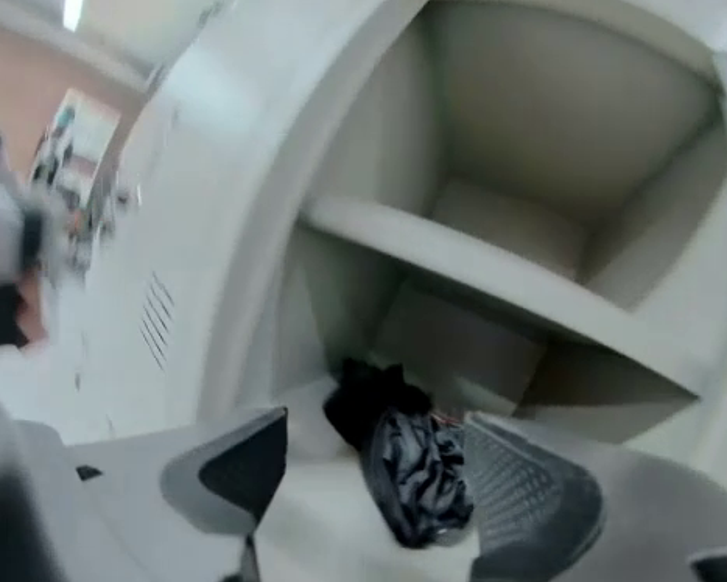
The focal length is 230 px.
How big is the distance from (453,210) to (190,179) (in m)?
0.446

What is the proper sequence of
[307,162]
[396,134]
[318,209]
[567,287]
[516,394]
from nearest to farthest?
[567,287], [307,162], [318,209], [396,134], [516,394]

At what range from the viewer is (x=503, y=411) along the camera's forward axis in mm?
394

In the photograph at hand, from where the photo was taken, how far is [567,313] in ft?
0.307

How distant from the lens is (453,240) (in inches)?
4.67

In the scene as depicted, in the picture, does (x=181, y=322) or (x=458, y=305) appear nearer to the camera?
(x=181, y=322)

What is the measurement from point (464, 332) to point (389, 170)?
0.339 metres

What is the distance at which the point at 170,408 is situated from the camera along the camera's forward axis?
0.143 metres

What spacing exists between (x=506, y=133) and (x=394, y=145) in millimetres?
191

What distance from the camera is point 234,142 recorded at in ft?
0.421

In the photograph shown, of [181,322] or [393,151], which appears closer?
[181,322]

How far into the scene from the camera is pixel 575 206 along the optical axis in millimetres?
319

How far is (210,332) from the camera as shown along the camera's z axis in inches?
4.90

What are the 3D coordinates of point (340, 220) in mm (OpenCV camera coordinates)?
(-15, -45, 146)

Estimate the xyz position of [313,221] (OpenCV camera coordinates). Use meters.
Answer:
(-0.034, -0.047, 0.154)

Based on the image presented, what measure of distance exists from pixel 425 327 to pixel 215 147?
0.437 metres

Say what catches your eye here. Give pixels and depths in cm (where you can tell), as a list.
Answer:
- open locker (498, 273): 10.9 cm
- folded dark umbrella (413, 472)

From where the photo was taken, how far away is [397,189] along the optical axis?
279mm
